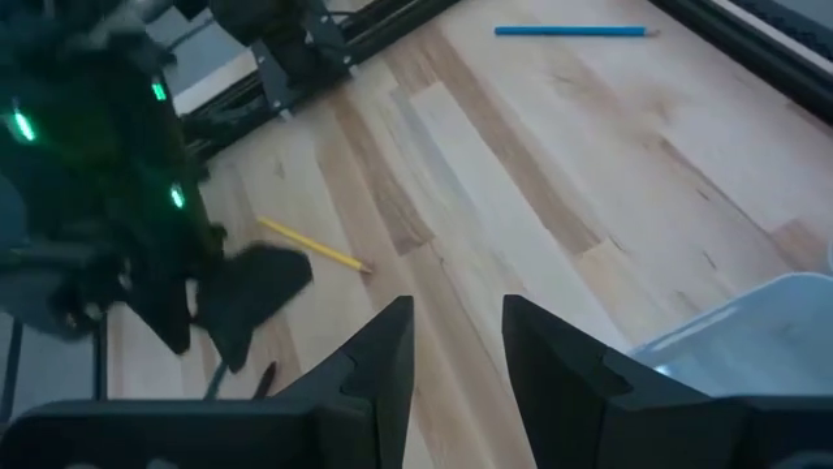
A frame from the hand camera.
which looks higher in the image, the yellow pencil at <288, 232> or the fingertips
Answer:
the yellow pencil at <288, 232>
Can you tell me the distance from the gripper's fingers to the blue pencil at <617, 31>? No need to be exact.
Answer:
about 18 in
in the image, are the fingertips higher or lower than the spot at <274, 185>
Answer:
lower
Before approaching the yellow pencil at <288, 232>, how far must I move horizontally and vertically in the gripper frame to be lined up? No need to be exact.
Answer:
6 in to the left, 4 in down
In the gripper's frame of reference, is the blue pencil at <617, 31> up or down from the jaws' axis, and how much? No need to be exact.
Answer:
4 in up
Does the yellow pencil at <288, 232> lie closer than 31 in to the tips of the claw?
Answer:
yes
